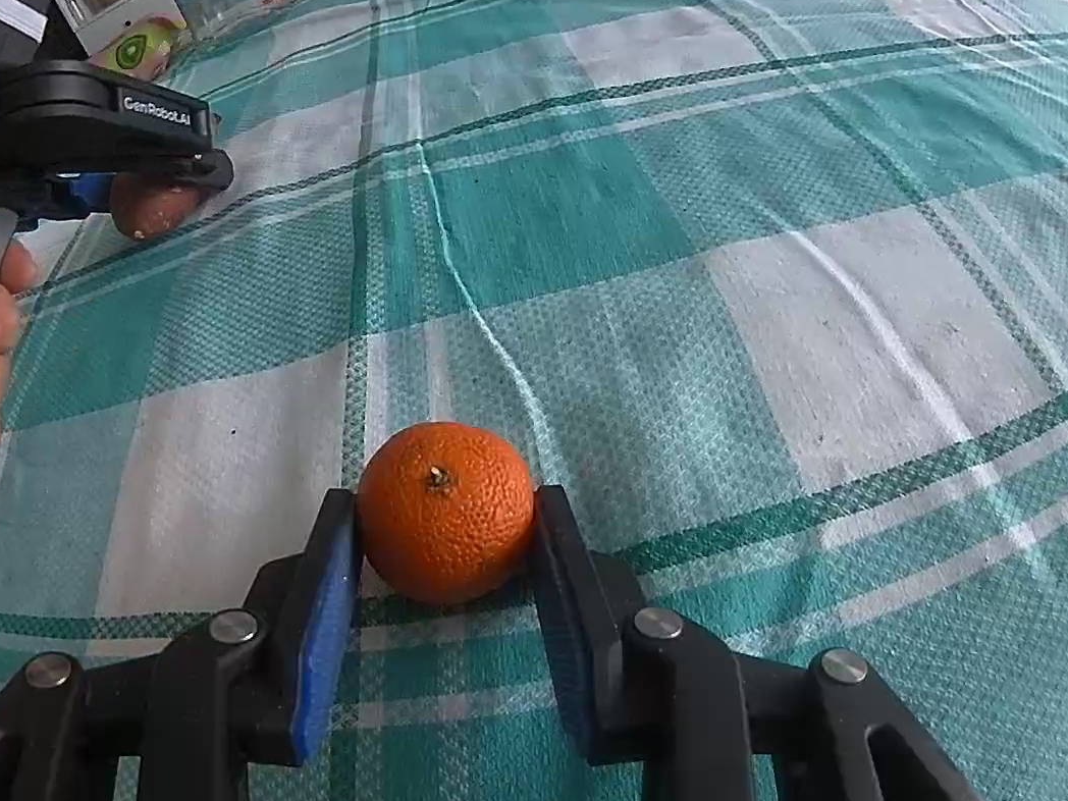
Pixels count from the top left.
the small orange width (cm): 3.1
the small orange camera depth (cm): 10.3
